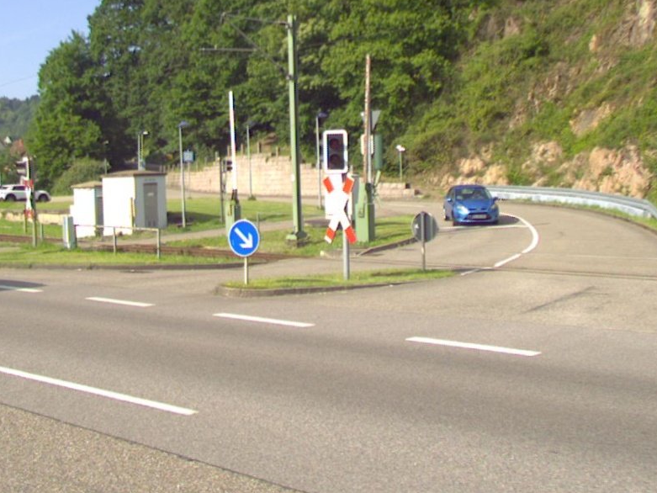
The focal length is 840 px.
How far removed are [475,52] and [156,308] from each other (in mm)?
46057

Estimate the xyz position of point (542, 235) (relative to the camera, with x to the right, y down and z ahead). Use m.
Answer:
(6.56, -0.35, 27.52)

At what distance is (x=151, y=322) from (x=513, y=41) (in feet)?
151

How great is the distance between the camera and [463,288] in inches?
568

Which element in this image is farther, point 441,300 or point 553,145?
point 553,145

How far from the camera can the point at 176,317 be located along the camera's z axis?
410 inches

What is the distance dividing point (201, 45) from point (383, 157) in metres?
22.3

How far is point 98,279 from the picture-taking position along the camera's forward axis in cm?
1566

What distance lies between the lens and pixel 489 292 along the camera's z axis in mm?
14032

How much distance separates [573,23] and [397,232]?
93.6 ft

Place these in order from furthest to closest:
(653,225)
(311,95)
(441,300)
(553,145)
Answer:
1. (311,95)
2. (553,145)
3. (653,225)
4. (441,300)

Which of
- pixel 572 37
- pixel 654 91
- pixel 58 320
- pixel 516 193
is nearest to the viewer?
pixel 58 320

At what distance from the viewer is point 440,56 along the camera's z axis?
5273cm

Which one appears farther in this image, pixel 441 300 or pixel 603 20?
pixel 603 20

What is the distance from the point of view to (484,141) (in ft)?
169

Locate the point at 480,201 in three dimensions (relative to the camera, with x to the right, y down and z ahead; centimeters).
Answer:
(551, -165, 3214)

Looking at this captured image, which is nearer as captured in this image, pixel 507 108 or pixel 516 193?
pixel 516 193

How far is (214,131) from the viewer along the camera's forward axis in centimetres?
7655

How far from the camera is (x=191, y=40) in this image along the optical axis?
223 feet

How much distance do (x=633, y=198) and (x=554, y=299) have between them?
2146 cm

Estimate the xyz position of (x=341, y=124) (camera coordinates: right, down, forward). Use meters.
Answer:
(0.72, -8.10, 57.30)

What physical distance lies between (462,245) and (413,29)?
31142mm

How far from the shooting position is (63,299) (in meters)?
12.1
